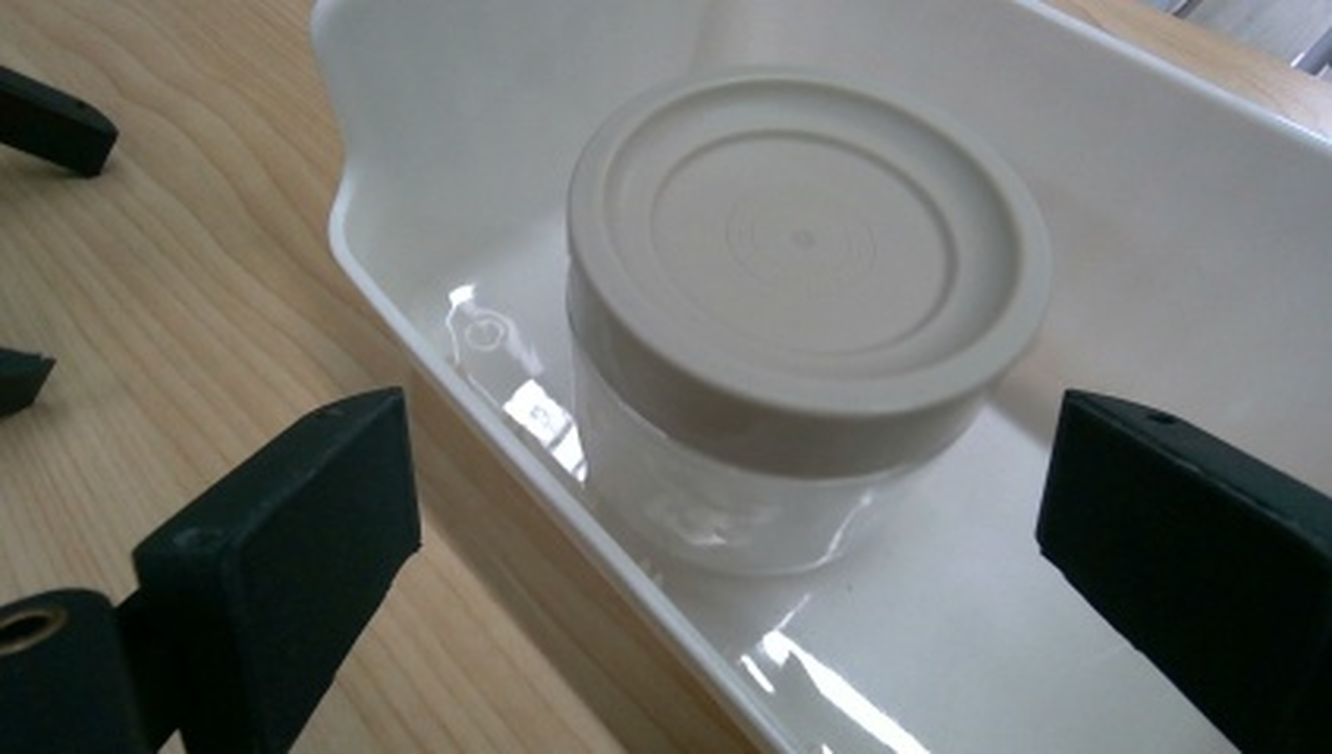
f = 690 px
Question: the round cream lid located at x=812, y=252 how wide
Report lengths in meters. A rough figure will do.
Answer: 0.07m

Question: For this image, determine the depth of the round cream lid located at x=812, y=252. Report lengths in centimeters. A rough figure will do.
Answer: 11cm

